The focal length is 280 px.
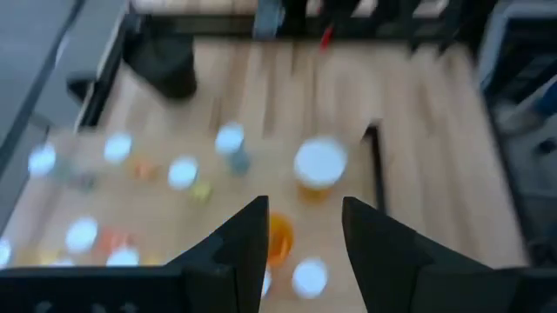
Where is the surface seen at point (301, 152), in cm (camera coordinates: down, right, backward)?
(-0.6, 1.9, -26.1)

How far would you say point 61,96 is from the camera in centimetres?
54.4

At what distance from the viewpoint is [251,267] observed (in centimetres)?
7.3

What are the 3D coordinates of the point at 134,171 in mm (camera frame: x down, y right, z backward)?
(15, -172, -329)

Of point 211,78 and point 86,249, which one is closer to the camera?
point 86,249

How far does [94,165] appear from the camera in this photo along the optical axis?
0.33 metres

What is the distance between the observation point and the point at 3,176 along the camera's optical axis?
0.31m

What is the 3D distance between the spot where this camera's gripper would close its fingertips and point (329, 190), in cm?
19.8

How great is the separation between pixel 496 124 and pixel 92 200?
2.106 ft

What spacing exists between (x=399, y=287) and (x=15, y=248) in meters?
0.39

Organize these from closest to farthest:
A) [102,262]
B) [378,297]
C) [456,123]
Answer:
[378,297]
[102,262]
[456,123]

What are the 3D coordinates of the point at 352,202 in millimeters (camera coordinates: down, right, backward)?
(15, 25, -100)

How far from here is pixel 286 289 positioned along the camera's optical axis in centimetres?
27.1

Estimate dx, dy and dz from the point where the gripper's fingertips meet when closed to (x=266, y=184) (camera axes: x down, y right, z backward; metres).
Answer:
(0.010, -0.026, -0.208)

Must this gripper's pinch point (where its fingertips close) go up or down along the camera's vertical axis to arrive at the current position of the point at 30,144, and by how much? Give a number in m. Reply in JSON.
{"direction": "up", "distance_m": 0.037}

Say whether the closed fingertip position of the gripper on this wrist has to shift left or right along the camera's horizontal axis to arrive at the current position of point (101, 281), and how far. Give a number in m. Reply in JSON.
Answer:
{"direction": "left", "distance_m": 0.033}

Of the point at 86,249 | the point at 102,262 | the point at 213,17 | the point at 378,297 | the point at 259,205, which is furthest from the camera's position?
the point at 213,17

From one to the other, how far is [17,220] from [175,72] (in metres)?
0.29

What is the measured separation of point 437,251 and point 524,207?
0.52 m

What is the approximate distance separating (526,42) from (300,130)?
20.10 inches

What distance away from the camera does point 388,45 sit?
1.946 ft

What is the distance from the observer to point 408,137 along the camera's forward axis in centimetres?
50.0

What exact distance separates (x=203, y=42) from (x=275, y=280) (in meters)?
0.53

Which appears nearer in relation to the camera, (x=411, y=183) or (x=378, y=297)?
(x=378, y=297)

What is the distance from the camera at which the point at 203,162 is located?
0.33 m

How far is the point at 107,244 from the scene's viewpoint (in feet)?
0.96
